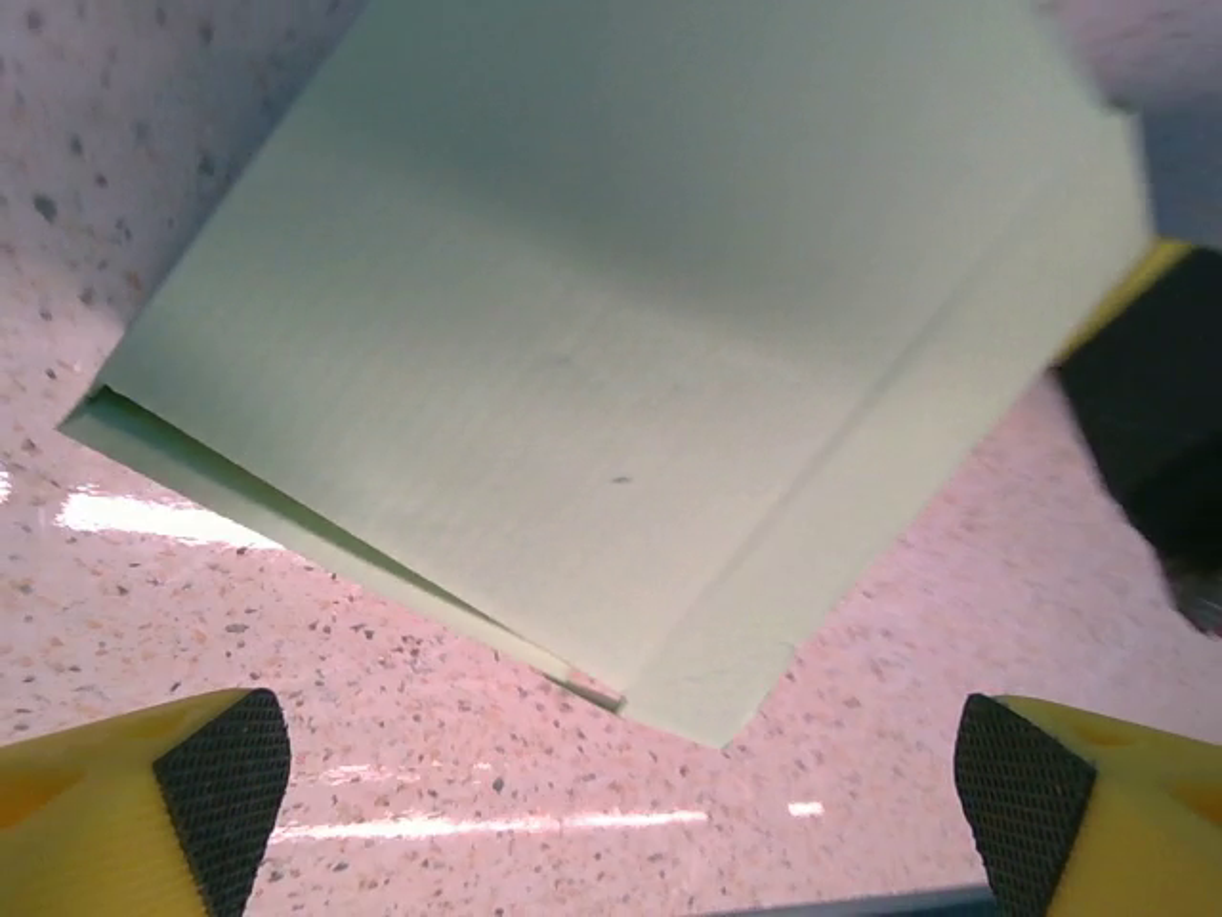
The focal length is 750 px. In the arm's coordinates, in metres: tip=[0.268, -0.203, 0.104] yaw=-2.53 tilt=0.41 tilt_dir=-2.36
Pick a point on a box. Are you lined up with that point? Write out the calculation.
Box: at (611, 327)
Going straight down, the gripper lands at: (541, 591)
Offset right in the picture ≈ 0.014 m
Offset up in the picture ≈ 0.041 m
Picture right, in the arm's axes = (cos(yaw), sin(yaw)) = (cos(-2.53), sin(-2.53)) = (-0.819, -0.574)
Picture up, in the arm's axes = (-sin(yaw), cos(yaw)) = (0.574, -0.819)
Move = offset right * picture right + offset up * picture up = 0.014 * (-0.819, -0.574) + 0.041 * (0.574, -0.819) = (0.012, -0.042) m
New position = tip + move = (0.268, -0.203) + (0.012, -0.042) = (0.280, -0.245) m
Length of the move = sqrt(0.012^2 + (-0.042)^2) = 0.044 m
Lined up (within 0.02 m)? 0.044 >= 0.02, so no
